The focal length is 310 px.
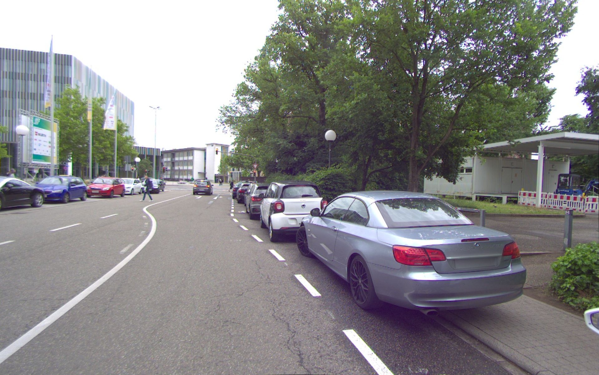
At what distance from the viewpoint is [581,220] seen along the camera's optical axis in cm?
1394

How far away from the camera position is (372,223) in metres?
3.80

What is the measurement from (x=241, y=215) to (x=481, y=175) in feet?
74.1

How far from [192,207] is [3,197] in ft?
23.3

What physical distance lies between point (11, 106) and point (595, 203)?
3959 inches

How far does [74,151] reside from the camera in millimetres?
38634

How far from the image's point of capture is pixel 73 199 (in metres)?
17.4

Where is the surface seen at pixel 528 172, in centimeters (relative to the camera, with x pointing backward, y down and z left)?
(-2735, -151, -2023)

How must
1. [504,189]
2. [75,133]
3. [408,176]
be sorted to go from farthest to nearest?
[75,133]
[504,189]
[408,176]

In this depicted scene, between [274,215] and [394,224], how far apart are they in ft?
14.5

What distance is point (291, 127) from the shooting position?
65.7ft

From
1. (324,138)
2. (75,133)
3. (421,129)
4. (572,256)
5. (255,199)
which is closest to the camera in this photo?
(572,256)

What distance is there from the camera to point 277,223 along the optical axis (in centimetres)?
769

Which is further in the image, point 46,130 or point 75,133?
point 75,133

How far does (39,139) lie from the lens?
20.9 meters

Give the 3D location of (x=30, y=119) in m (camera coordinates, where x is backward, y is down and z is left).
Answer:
(-20.85, -4.56, 18.44)

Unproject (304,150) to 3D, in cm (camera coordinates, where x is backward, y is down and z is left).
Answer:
(-1902, -233, -16)

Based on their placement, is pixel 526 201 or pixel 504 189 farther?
pixel 504 189

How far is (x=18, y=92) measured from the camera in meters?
69.5

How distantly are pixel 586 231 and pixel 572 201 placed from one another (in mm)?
11661

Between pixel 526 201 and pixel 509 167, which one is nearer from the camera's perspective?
pixel 526 201

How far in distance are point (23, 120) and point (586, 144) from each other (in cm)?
3834

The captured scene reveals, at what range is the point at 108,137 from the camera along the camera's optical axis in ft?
131
